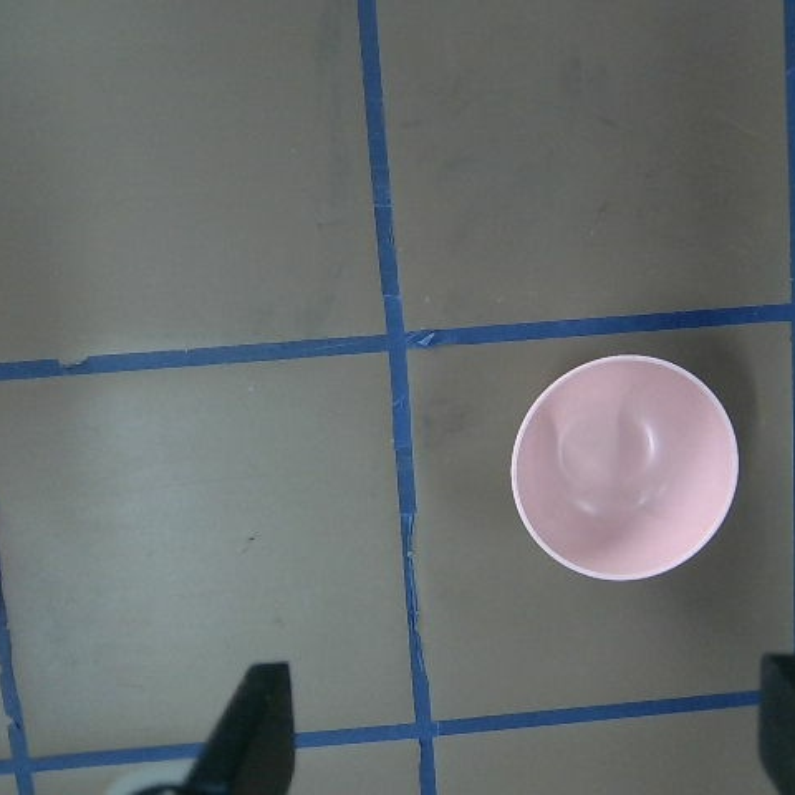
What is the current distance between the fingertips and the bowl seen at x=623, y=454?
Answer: Something like 0.296 metres.
